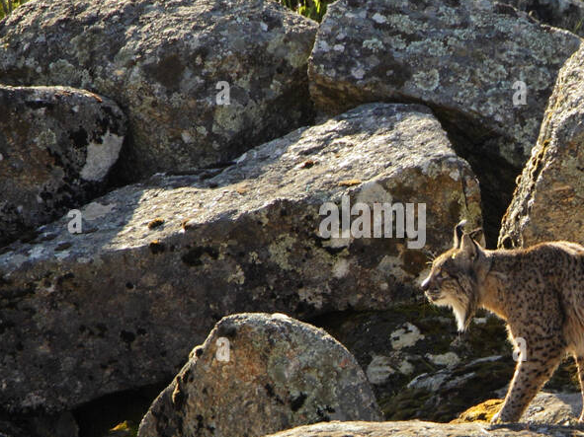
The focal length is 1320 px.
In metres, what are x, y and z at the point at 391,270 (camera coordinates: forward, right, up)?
(7.98, 0.61, -0.32)

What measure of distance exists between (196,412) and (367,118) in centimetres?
264

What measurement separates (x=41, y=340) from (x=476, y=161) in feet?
10.3

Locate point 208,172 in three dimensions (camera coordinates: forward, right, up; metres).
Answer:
(8.81, -0.55, 0.31)

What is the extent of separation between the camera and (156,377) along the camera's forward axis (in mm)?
7909

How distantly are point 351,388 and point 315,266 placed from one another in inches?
46.8

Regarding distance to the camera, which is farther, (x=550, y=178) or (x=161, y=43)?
(x=161, y=43)

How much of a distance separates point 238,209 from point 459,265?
1.55 m

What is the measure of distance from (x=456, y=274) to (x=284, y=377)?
1097mm

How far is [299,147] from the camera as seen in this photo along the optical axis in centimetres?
869

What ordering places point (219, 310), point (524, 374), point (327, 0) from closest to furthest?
point (524, 374) < point (219, 310) < point (327, 0)

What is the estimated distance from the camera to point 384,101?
29.5 ft

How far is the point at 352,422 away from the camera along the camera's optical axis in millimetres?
6142

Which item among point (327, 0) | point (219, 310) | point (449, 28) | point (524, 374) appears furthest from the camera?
point (327, 0)

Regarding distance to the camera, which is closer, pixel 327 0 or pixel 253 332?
pixel 253 332

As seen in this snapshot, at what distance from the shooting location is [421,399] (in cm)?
749

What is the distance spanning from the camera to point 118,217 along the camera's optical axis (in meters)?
8.39

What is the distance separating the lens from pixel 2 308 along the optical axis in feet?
26.1

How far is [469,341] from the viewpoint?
25.9 ft

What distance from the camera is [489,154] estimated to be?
8.87m

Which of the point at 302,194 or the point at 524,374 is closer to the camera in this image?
the point at 524,374

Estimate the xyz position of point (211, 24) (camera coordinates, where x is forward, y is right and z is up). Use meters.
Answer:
(9.45, -0.56, 1.38)

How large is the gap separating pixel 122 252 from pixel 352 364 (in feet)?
5.52
